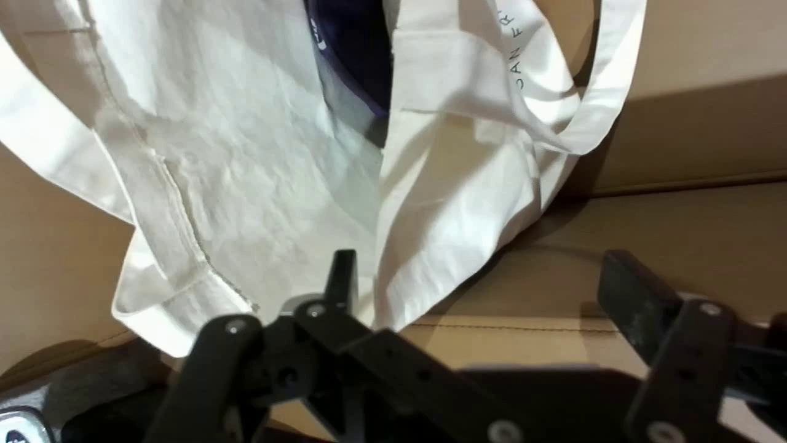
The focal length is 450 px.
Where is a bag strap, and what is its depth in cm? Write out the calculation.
Position in the image: (45, 134)
Opposite edges: (25, 163), (76, 116)
Size in the image = sqrt((76 - 25)**2 + (163 - 116)**2) = 69 px
Actual size ~ 3.1 cm
Depth = focal length * actual size / size in the image = 450 * 3.1 / 69 = 20.2 cm
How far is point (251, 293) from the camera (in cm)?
25.7
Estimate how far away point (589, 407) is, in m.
0.085
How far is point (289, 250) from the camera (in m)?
0.300
